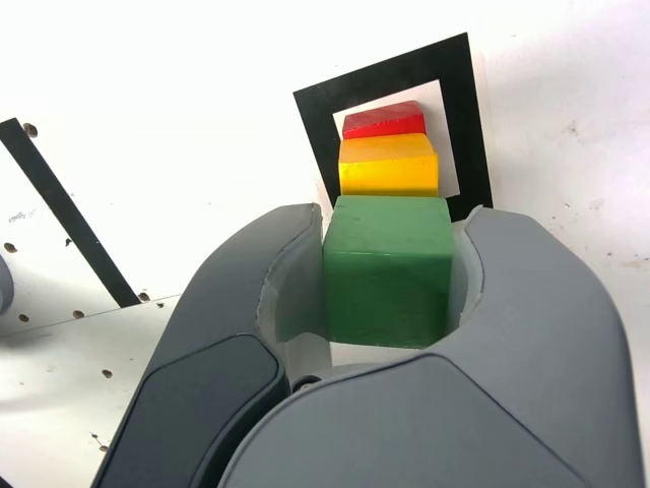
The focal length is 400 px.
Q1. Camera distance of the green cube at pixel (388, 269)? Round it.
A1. 0.11 metres

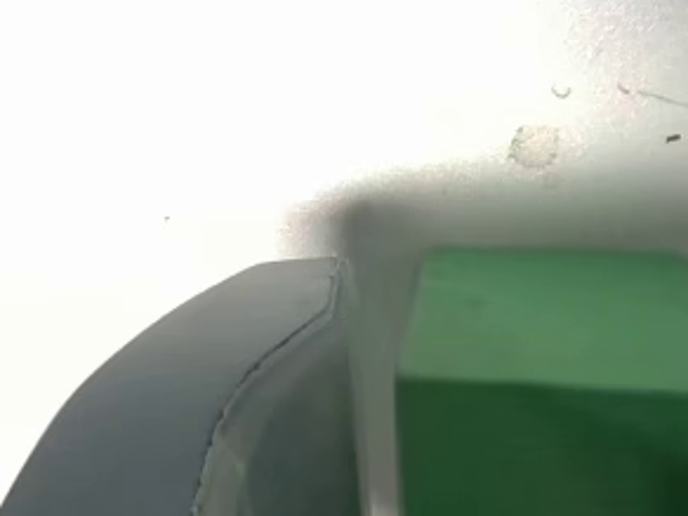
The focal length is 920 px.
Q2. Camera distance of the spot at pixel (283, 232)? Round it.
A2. 0.16 metres

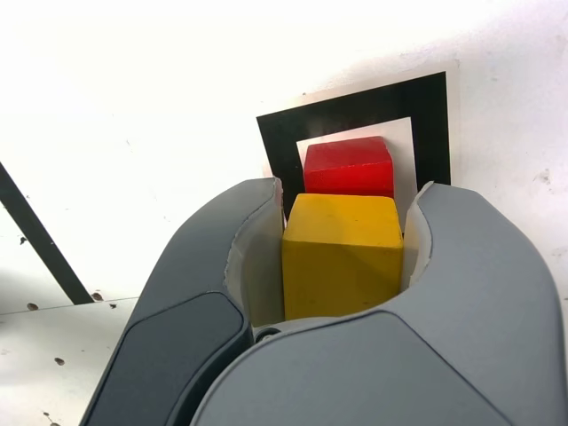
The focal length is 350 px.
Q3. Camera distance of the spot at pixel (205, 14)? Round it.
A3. 0.17 metres

